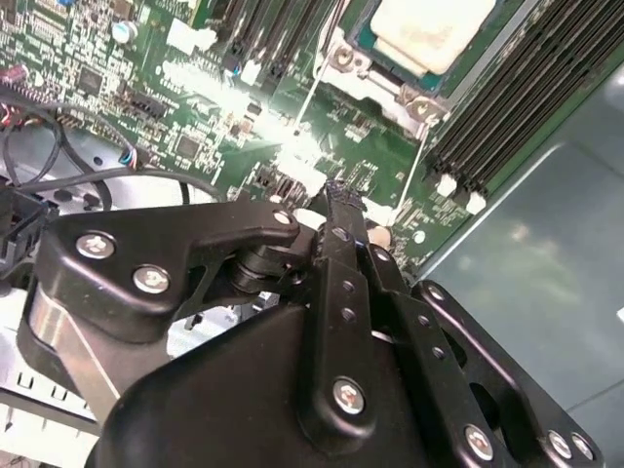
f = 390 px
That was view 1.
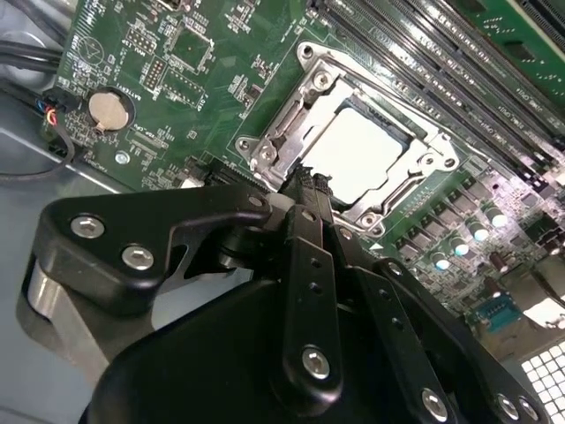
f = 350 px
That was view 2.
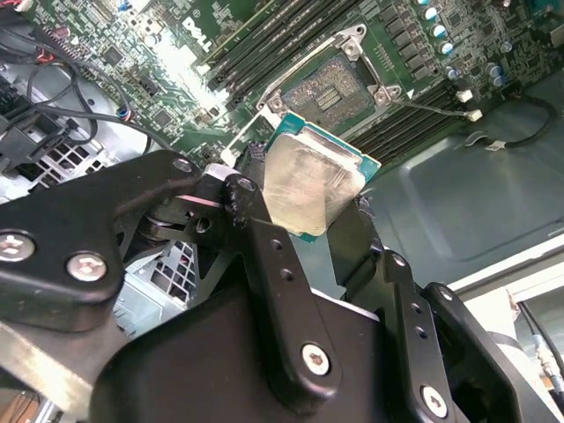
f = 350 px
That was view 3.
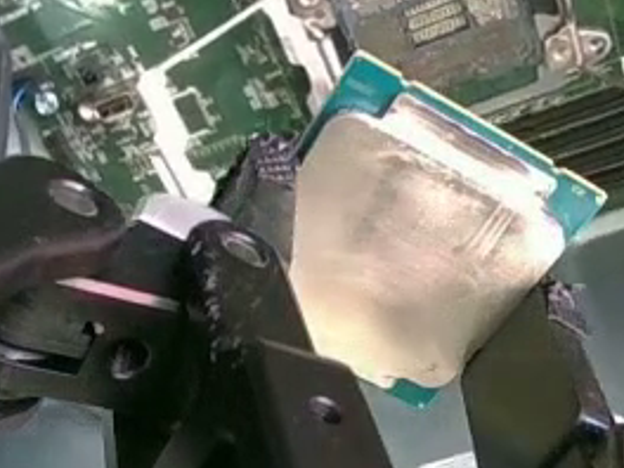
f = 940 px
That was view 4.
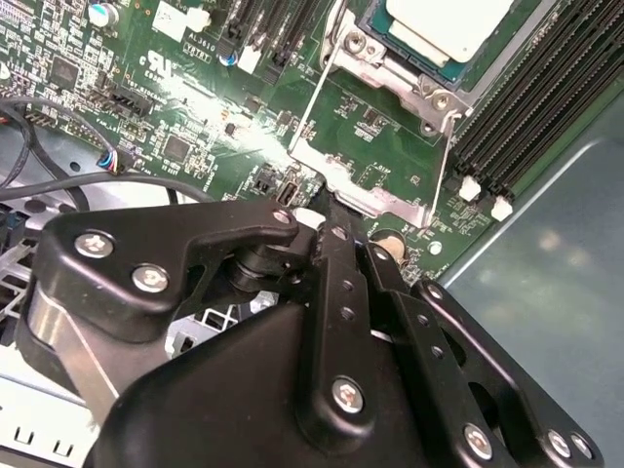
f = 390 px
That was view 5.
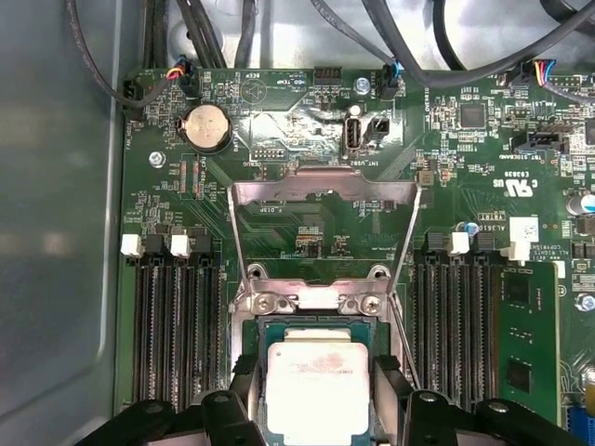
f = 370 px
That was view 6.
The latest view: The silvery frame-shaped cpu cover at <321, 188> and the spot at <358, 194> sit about 0.7 inches from each other.
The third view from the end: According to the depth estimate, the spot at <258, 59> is 12.6 inches from the camera.
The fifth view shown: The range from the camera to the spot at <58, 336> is 2.7 inches.
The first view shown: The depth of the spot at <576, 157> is 7.1 inches.
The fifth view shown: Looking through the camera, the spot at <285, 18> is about 6.2 inches away.
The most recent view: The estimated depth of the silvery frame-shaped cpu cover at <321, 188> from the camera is 6.6 inches.
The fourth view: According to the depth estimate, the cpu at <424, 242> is 5.7 inches from the camera.
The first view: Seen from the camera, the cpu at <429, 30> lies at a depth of 6.7 inches.
